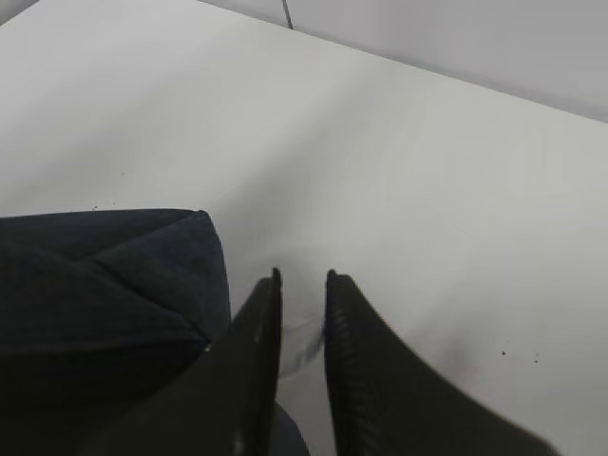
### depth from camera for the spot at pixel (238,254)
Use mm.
306 millimetres.

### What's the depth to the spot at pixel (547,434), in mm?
205 millimetres.

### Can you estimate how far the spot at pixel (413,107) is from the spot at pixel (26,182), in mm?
335 millimetres.

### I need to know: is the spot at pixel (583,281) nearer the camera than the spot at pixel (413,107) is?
Yep.

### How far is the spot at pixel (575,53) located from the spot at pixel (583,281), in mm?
141 millimetres.

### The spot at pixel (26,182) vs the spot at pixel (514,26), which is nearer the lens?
The spot at pixel (514,26).

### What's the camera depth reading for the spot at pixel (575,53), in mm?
286 millimetres.

